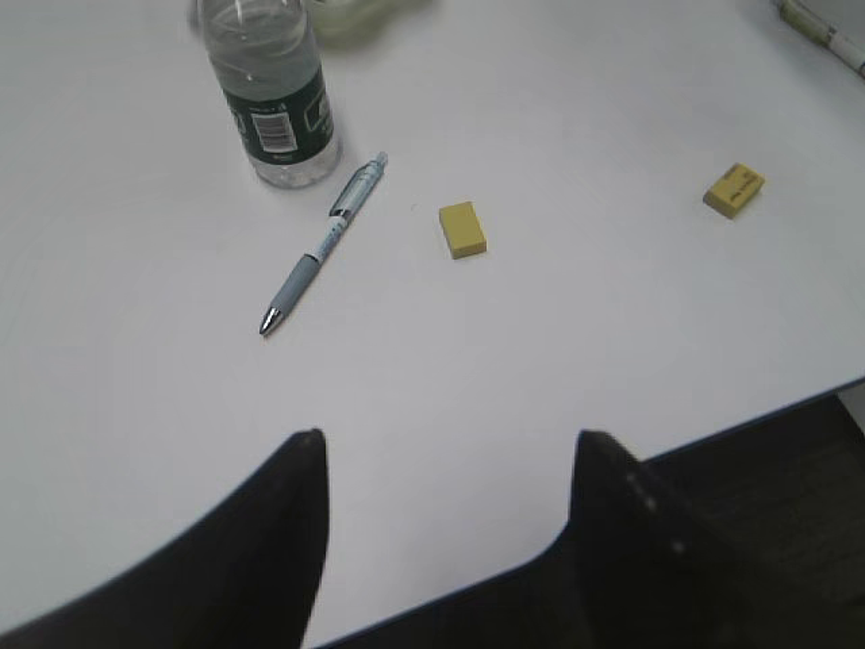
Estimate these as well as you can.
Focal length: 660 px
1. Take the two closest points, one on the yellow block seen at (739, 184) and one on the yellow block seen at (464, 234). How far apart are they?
about 141 mm
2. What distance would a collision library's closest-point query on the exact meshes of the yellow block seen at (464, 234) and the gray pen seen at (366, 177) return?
about 51 mm
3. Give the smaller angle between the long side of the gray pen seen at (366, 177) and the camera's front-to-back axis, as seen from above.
about 26°
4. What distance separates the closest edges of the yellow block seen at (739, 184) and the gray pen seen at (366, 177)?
about 201 mm
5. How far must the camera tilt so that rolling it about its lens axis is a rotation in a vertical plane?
about 62°
